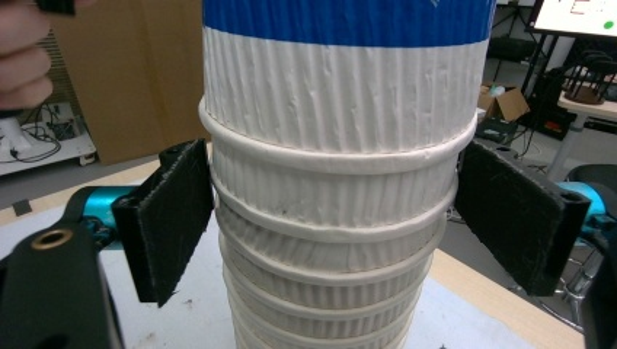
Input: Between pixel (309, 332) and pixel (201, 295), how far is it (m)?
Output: about 0.329 m
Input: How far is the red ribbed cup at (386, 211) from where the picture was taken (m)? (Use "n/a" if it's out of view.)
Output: n/a
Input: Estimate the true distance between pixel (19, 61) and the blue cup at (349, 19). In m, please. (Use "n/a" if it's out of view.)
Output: about 0.208 m
